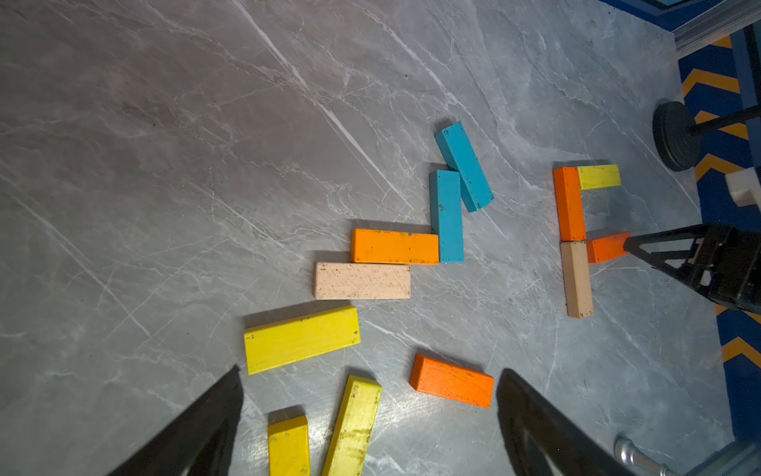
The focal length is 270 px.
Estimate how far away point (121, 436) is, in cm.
17.8
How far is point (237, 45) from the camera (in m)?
0.227
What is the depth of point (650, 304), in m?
0.402
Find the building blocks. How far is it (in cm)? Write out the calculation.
Location: (394, 246)
Edges: (394, 264), (395, 232)
Size in pixels = √((395 - 394)² + (264 - 232)²) = 32 px
Actual size ≈ 2.8 cm
Depth = focal length · actual size / size in pixels = 270 · 2.8 / 32 = 23.6 cm
